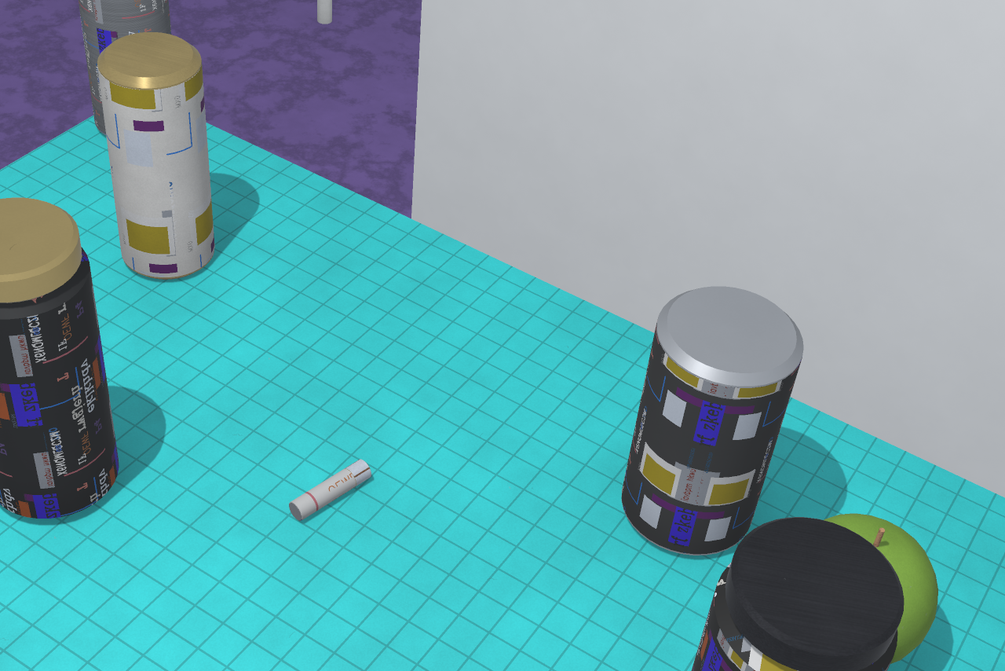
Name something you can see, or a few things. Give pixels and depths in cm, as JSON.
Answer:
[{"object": "battery", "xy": [330, 489], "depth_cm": 68.2}]

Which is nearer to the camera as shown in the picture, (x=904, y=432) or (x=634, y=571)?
(x=634, y=571)

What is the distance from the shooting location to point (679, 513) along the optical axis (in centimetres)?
65.9

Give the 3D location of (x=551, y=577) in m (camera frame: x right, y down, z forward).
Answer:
(0.023, 0.115, 0.665)

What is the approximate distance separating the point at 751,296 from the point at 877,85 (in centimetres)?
46.4

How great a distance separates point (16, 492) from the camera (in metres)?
0.648

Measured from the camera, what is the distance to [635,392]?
764 mm

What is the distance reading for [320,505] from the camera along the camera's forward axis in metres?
0.679

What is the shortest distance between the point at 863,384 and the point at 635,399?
50.0cm

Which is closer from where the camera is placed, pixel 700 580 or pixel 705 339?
pixel 705 339

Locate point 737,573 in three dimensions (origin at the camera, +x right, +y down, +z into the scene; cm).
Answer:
(8.2, 8.3, 48.7)

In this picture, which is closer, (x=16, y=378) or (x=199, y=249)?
(x=16, y=378)

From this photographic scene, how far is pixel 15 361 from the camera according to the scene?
23.28 inches

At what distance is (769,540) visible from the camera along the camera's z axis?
1.637 feet

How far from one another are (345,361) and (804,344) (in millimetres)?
567

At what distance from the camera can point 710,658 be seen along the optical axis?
506mm

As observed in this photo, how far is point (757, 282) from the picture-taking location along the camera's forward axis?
1203mm

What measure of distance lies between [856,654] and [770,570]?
41 mm
